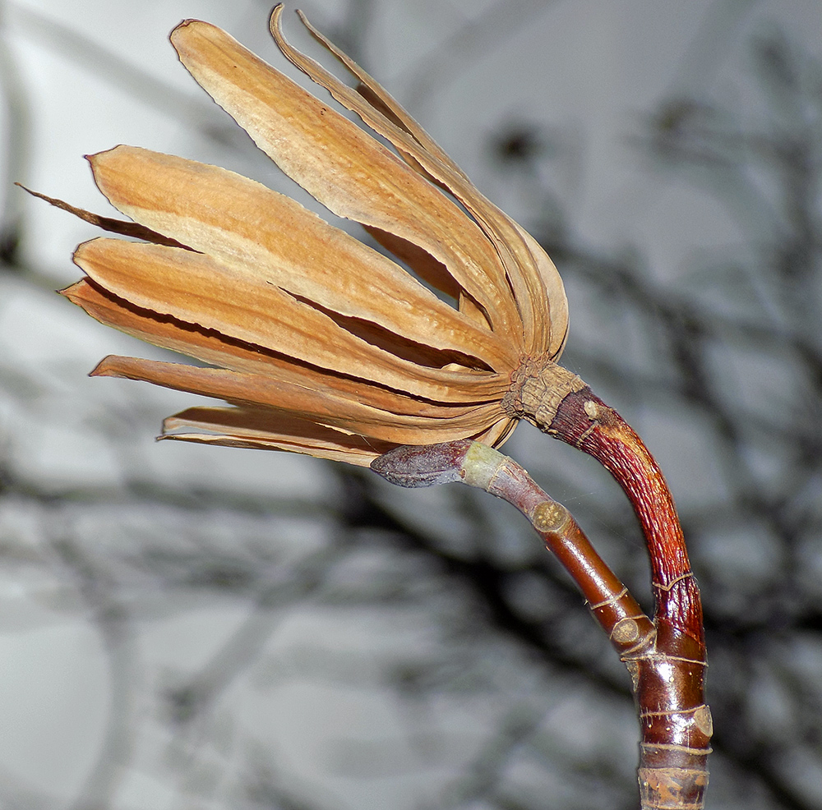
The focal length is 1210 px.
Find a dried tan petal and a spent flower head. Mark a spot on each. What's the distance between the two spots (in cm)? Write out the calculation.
Dried tan petal: at (250, 355), depth ~ 11.2 cm
Spent flower head: at (319, 281), depth ~ 10.7 cm
Gap across the image ~ 0.9 cm
Depth gap = 11.2 - 10.7 = 0.5 cm
Total distance = sqrt(gap across the image**2 + depth gap**2) = sqrt(0.9**2 + 0.5**2) = 1.0 cm
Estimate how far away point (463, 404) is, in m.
0.117
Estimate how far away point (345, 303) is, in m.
0.107
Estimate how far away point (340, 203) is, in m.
0.109
